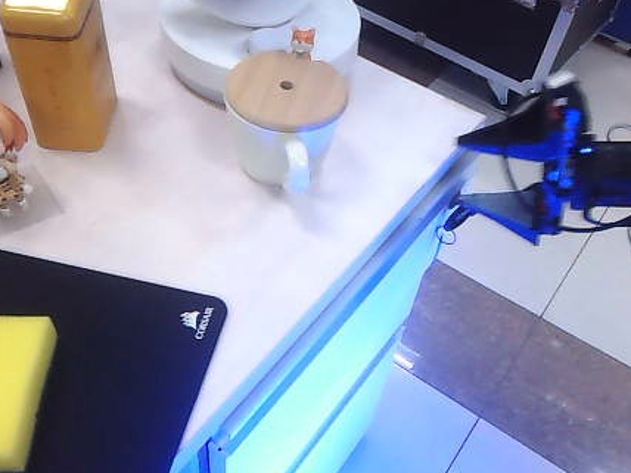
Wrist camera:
How much distance separates the camera from point 286,327? [millimeters] Roughly is fine. Digits only.
503

Point 621,461 — depth? [millimeters] Roughly is fine. Digits only.
1251

distance camera point 59,320
[millimeters] Roughly is fine. Digits only.
483

How far from the camera would you say point 75,30 is? [millimeters] Roughly is fine. Digits only.
524

the depth at point 451,180? [millimeters] Roughly is fine. Digits only.
649

Is point 251,236 nearer to the camera than point 15,314, or the other way round?
point 15,314

Based on this photo, what's the distance between point 75,30 and point 59,320? [millimeters] Roughly is fine. Digits only.
223

